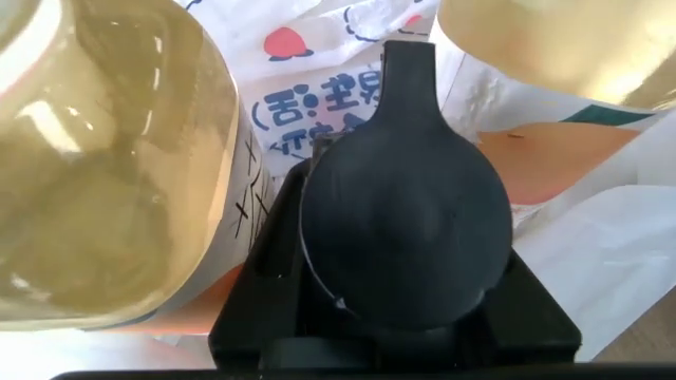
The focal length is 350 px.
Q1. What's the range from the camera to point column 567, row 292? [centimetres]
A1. 18cm.

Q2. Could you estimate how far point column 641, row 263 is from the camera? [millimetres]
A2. 187mm.

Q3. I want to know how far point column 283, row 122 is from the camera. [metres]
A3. 0.23m.

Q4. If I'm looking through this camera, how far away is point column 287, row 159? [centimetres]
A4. 23cm.

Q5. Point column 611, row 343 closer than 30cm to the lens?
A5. Yep.

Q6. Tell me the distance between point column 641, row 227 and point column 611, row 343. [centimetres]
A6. 7cm.

